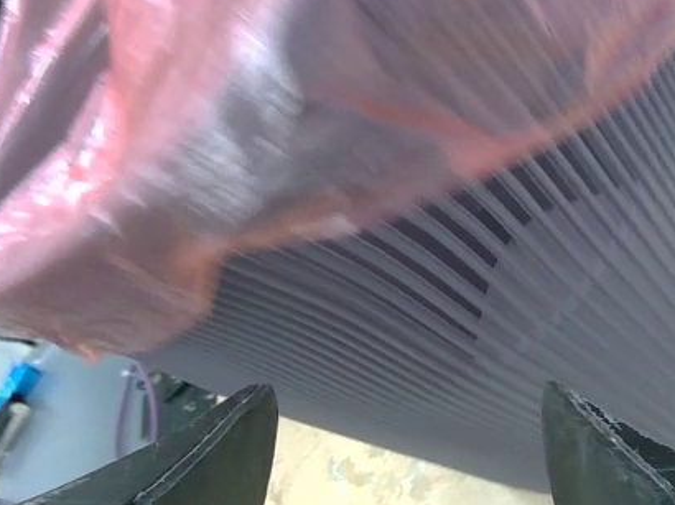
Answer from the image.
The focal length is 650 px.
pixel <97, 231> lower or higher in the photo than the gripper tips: higher
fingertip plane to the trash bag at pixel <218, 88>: 1 centimeter
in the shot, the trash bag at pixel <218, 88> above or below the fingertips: above
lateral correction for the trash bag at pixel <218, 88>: left: 3 centimeters
